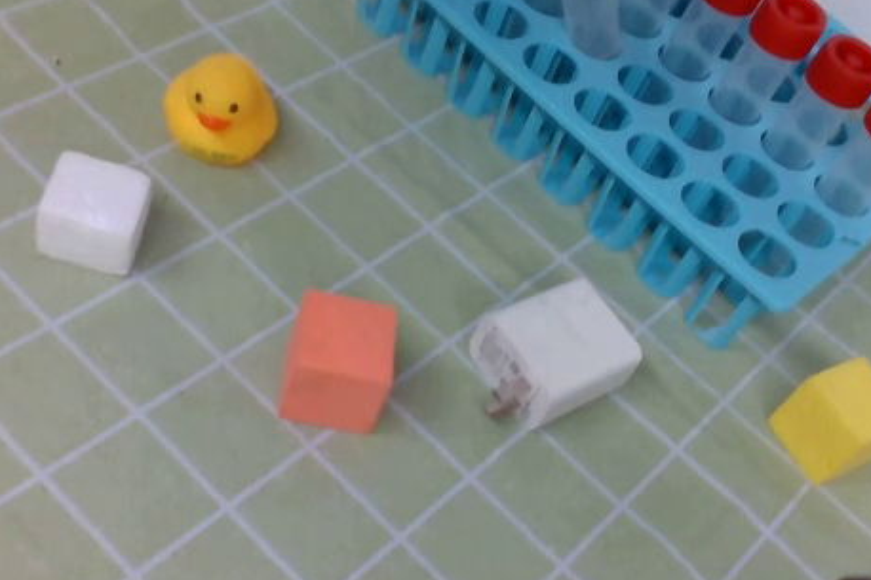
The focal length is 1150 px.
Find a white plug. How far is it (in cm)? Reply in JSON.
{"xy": [560, 352], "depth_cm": 46.9}
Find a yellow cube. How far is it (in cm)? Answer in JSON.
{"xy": [839, 419], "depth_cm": 49.0}
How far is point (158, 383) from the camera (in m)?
0.44
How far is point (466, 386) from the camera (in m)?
0.48
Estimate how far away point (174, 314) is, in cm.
46.1
